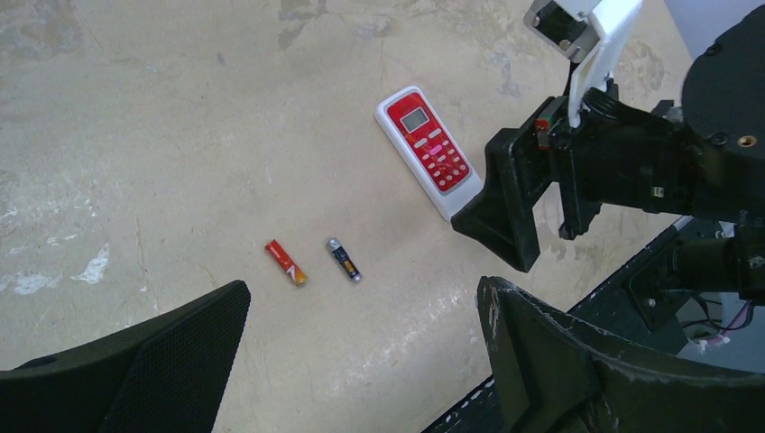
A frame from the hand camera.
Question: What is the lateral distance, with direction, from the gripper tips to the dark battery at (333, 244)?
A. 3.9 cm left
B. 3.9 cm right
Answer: A

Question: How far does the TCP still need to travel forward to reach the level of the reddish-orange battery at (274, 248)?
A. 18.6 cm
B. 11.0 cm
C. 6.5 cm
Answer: B

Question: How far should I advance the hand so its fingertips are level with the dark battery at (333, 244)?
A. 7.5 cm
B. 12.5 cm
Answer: B

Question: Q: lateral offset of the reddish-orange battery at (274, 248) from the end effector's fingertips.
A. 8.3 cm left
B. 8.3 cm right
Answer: A

